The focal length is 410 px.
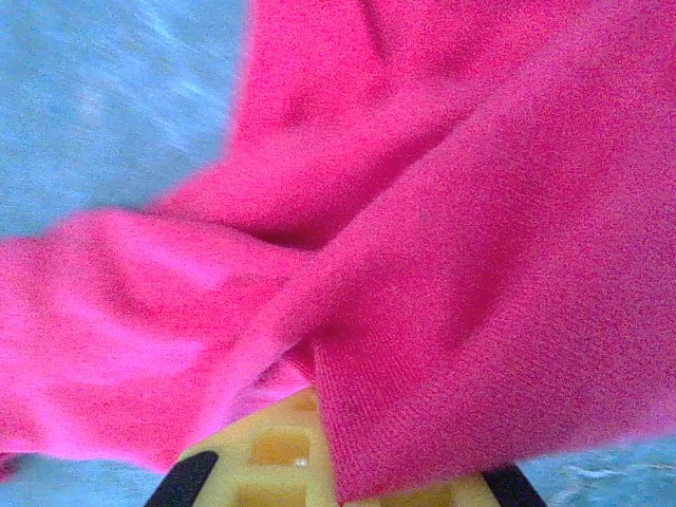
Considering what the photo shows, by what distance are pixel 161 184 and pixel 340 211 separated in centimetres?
10.2

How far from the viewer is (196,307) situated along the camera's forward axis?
194 mm

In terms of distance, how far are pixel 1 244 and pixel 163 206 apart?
14.0 centimetres

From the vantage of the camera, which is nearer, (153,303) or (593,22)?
(593,22)

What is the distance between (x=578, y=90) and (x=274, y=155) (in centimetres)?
10.7

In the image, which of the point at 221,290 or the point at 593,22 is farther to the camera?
the point at 221,290

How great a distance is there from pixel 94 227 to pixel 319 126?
0.144m

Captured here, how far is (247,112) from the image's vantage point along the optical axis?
17.3 cm

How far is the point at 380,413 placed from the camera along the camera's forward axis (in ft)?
0.248

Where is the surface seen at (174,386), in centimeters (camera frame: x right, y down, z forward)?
(-8.8, 7.2, 21.6)

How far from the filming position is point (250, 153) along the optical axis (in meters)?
0.174

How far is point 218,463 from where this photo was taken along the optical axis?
0.198 feet

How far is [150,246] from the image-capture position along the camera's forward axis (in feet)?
0.640

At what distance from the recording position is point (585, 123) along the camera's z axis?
11.6 cm

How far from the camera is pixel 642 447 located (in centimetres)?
14.0

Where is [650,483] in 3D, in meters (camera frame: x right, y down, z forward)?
(0.106, 0.081, 0.142)

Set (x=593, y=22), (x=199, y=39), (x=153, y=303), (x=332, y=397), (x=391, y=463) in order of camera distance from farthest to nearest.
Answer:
(x=153, y=303) → (x=199, y=39) → (x=593, y=22) → (x=332, y=397) → (x=391, y=463)
